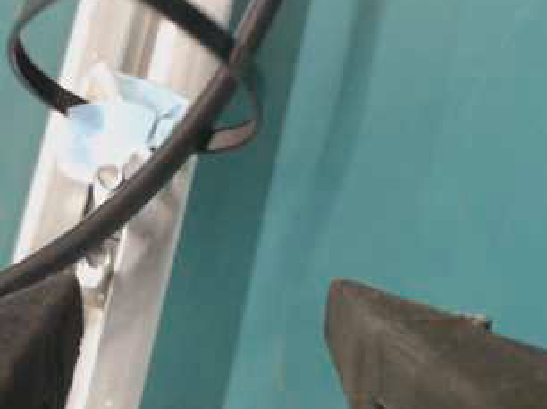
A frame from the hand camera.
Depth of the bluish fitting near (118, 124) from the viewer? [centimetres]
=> 21.3 cm.
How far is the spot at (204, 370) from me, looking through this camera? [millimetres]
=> 241 mm.
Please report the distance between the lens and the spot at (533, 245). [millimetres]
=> 267 mm.
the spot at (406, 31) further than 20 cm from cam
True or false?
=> True.
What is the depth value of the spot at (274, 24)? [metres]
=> 0.266 m.
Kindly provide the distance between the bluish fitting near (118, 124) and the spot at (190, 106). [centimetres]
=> 1.4 cm.
